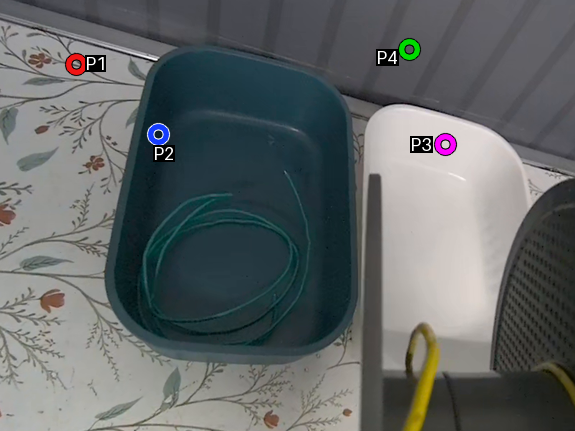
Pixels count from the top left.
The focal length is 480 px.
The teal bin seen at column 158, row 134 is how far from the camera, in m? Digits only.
0.426

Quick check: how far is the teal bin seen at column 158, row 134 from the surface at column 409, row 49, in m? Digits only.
0.262

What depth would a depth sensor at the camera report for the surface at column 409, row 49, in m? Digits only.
0.499

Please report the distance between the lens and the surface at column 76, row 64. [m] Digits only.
0.480

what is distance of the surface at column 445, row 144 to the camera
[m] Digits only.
0.467

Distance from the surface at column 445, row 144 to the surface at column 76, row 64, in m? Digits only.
0.346

